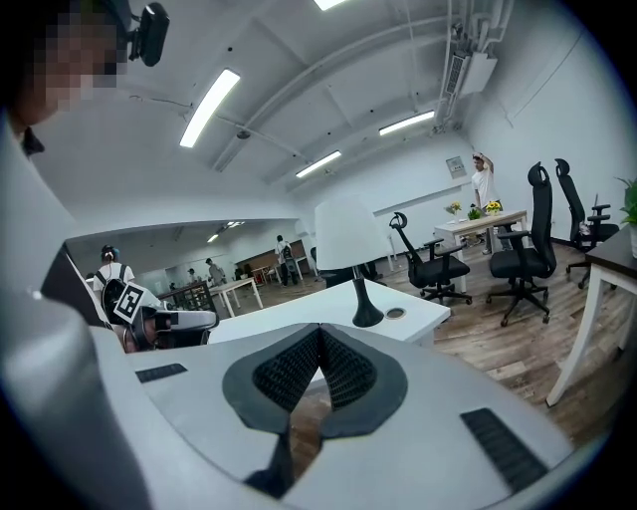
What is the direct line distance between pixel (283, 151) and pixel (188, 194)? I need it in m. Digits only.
2.32
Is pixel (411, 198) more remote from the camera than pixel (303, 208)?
nope
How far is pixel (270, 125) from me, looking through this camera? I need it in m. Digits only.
2.30
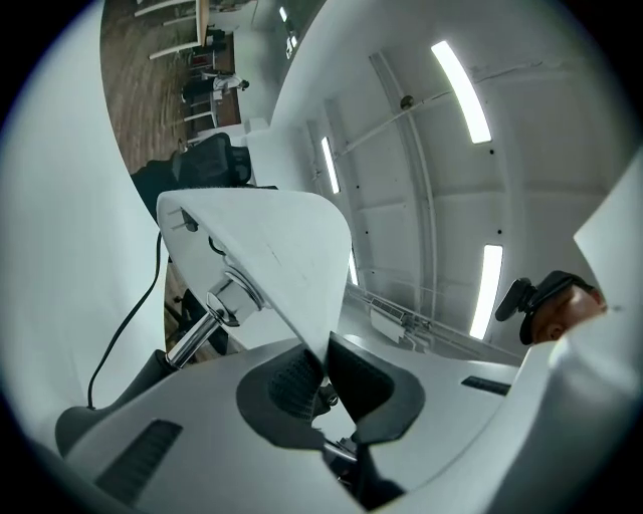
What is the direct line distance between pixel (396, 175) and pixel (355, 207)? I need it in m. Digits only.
1.17
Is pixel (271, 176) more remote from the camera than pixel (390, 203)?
yep
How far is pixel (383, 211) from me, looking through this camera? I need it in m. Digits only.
2.87
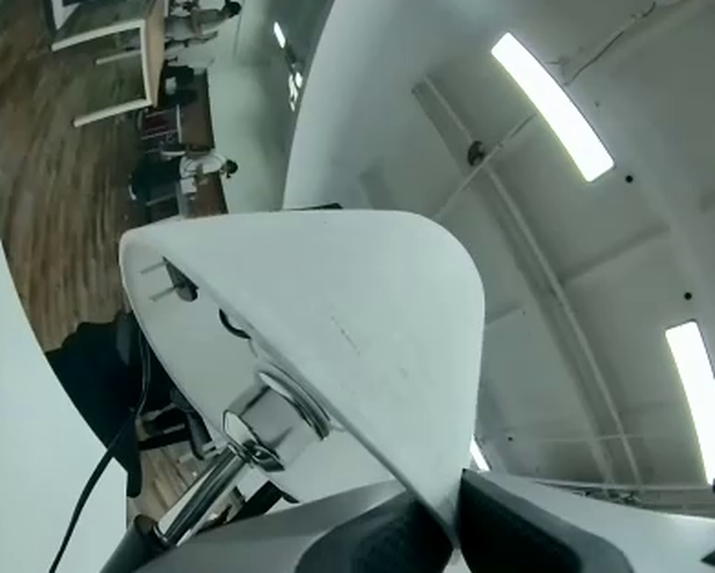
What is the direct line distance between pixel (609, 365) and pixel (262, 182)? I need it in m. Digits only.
5.73
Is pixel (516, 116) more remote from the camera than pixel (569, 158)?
yep
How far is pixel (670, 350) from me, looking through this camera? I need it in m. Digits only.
1.24
